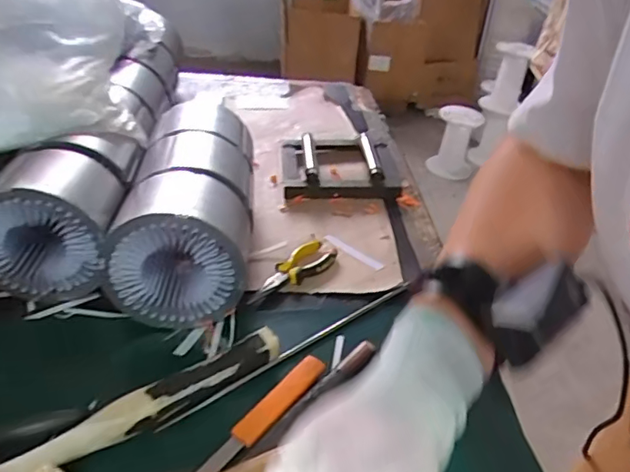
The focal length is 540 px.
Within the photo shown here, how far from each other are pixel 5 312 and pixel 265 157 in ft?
1.96

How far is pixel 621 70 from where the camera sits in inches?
9.78

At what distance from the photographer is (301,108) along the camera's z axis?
4.382ft

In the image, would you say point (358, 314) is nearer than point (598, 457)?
No

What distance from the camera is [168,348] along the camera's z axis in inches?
25.58

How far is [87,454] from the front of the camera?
512 mm

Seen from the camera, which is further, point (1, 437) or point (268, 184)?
point (268, 184)

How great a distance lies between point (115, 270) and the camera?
0.62 m

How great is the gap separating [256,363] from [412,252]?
0.34m

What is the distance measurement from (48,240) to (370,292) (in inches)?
15.80

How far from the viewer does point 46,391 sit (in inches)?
24.63

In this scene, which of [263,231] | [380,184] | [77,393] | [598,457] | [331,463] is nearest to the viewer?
[331,463]

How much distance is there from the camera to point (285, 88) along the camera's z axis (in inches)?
57.14

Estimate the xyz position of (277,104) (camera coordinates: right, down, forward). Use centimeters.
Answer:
(-9.5, -33.7, 138.4)

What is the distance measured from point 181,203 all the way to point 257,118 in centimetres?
65.8

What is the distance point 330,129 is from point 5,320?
736 mm

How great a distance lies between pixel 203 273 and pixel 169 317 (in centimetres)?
7.6

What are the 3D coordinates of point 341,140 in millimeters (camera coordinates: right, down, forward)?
(56, -201, 1128)

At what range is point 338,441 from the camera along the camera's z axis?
0.23 m

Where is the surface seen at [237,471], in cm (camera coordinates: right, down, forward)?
(-6.8, 20.8, 48.1)

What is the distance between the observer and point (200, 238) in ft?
1.98

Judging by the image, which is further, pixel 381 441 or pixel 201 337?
pixel 201 337

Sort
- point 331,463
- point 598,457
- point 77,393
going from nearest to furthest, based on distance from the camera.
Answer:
point 331,463 → point 598,457 → point 77,393
